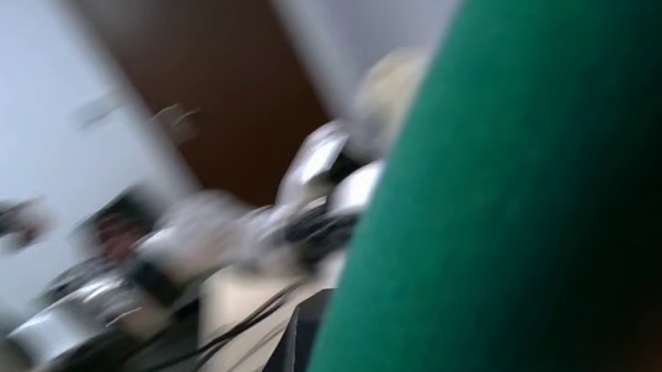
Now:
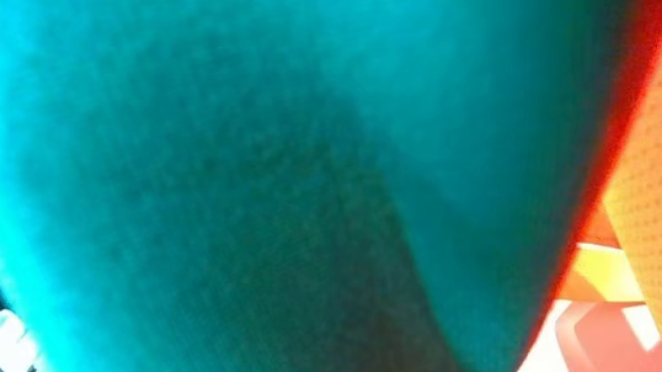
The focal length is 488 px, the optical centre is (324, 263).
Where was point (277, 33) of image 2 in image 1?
out of view
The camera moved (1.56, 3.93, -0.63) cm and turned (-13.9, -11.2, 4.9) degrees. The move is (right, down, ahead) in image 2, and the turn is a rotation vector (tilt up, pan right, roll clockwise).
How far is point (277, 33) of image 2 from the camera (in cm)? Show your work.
Match in image 1: out of view, so can't triangulate
Depth by eye ≈ 4.2 cm
